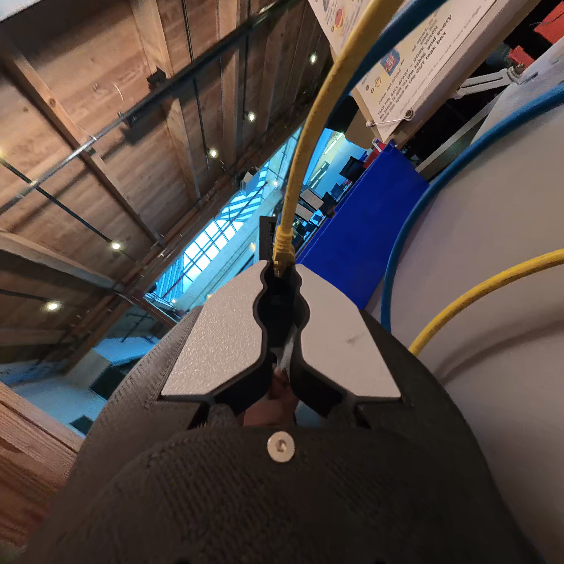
Operator: Estimate the camera's range to the printed sheet at (421, 61). (Unit: centimeters)
Robot: About 27.8 cm
Operator: Work out how far the switch at (265, 238) is from the camera's viewpoint. (Unit: centimeters)
Robot: About 16.9 cm
Operator: As seen in the photo, which lies farther from the camera: the blue bin at (366, 219) or the point at (283, 285)?
Robot: The blue bin at (366, 219)
Operator: Quick one: depth of the point at (127, 66), in centimeters?
Robot: About 255.7 cm
Operator: Tell me the distance from the camera to the point at (157, 97). (Unit: centimeters)
Robot: About 264.4 cm
Operator: Where along the depth axis is the point at (61, 483), counting from the camera, in centimeters?
Robot: About 56.4 cm
Operator: Could you estimate how far the point at (148, 412) is from the camera, in centimeters?
Robot: About 6.0 cm
Operator: How far is the point at (148, 412) located from the point at (283, 285), in centimeters?
Robot: About 9.2 cm
